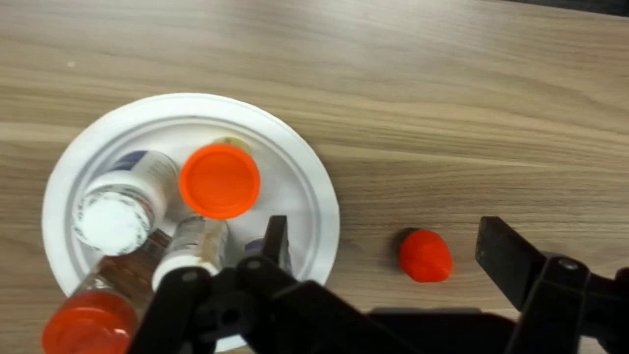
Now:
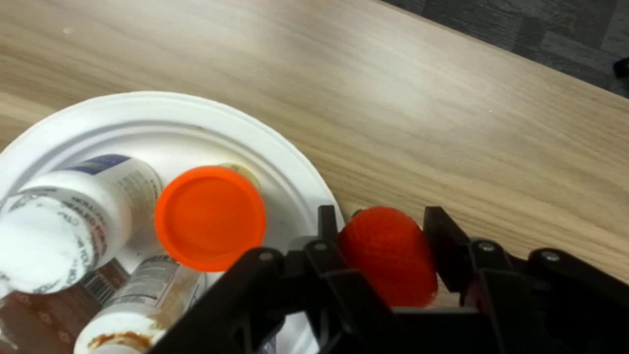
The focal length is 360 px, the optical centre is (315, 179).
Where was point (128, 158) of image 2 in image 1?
[146, 152]
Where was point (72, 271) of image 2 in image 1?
[139, 236]
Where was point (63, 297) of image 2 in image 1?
[134, 258]
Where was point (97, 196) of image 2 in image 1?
[138, 184]
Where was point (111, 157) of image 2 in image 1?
[134, 154]
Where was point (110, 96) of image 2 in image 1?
[120, 108]
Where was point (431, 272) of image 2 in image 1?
moved
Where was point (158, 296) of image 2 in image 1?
[198, 242]
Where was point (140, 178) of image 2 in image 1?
[160, 165]
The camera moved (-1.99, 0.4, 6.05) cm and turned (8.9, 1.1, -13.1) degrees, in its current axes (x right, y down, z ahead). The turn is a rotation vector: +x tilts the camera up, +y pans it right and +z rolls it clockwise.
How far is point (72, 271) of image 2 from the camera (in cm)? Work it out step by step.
In image 1: (139, 236)
Lens distortion: small
With the camera's turn undone = (139, 236) rotated by (-8.9, -1.1, 13.1) degrees = (110, 251)
Parallax in x = 110 - 72 = 38 px
Pixels from centre = 110 - 315 = -205 px
Depth = (focal length * move right - pixels from centre * move ahead) / parallax = (360 * (-1.99) - (-205) * 6.05) / 38 = (-716.4 - (-1240.25)) / 38 = 523.85 / 38 = 13.8 cm
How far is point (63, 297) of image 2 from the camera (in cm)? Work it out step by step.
In image 1: (134, 258)
Lens distortion: small
With the camera's turn undone = (134, 258) rotated by (-8.9, -1.1, 13.1) degrees = (98, 273)
Parallax in x = 98 - 63 = 35 px
Pixels from centre = 98 - 315 = -217 px
Depth = (focal length * move right - pixels from centre * move ahead) / parallax = (360 * (-1.99) - (-217) * 6.05) / 35 = (-716.4 - (-1312.85)) / 35 = 596.45 / 35 = 17.0 cm
